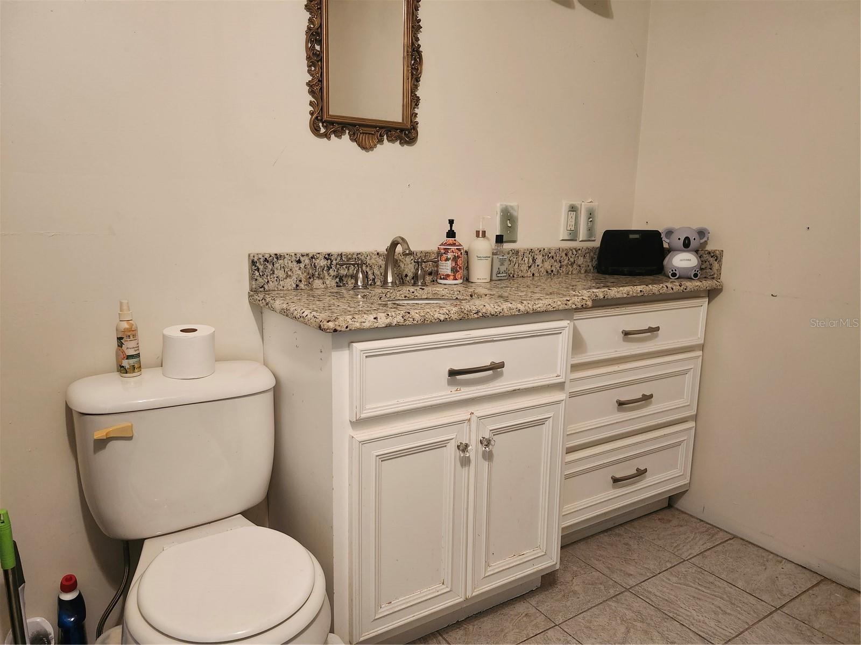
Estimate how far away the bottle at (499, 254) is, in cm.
191.9
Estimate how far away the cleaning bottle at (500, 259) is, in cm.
191.9
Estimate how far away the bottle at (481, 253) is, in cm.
183.4
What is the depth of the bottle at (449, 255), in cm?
178.2
